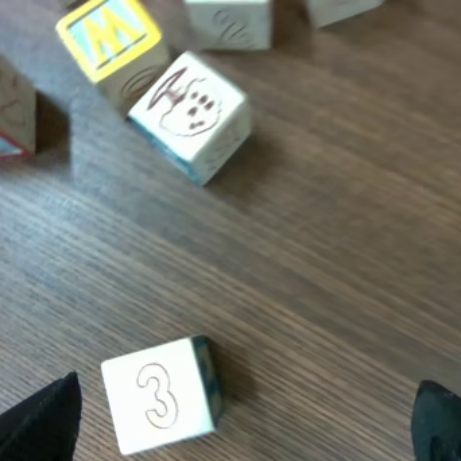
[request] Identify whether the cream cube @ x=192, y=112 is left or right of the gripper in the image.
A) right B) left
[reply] B
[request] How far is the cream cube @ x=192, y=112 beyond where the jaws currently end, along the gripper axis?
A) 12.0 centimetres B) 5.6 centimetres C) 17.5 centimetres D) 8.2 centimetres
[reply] D
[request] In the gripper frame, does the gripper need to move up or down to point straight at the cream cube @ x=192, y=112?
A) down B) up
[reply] B
